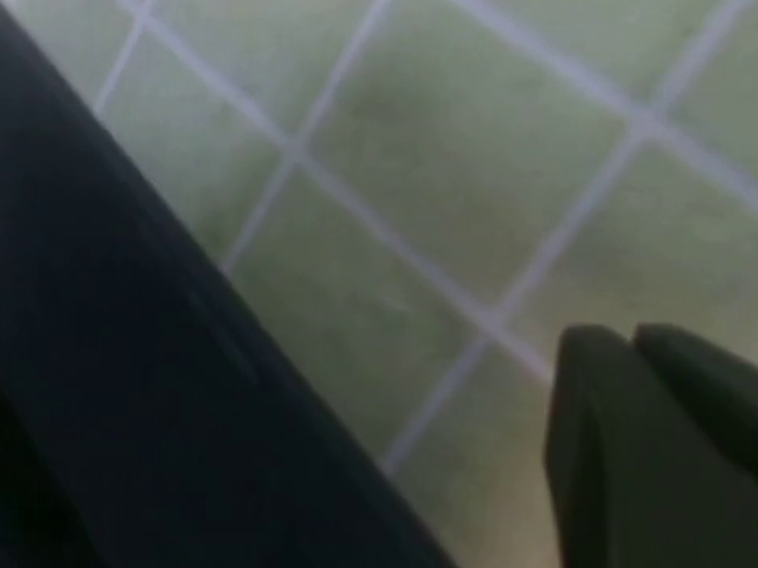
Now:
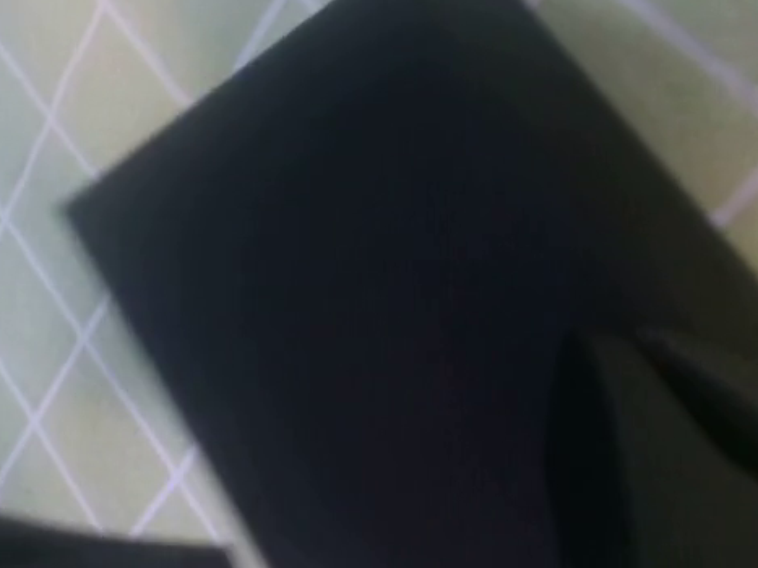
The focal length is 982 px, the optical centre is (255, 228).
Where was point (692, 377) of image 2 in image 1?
on the gripper
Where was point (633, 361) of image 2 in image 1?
on the gripper
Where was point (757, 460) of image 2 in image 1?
on the gripper
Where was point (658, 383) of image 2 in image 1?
on the gripper
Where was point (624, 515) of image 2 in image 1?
on the gripper
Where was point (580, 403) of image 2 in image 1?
on the gripper
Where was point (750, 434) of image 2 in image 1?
on the gripper
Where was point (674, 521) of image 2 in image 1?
on the gripper
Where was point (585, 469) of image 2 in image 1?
on the gripper
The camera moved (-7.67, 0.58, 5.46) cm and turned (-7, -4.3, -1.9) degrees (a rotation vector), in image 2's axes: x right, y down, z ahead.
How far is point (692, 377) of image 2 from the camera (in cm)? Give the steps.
In image 1: it moves with the camera, so can't triangulate
Depth by eye: about 10.2 cm
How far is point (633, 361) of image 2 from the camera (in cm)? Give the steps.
In image 1: it moves with the camera, so can't triangulate
Depth by eye: about 10.6 cm
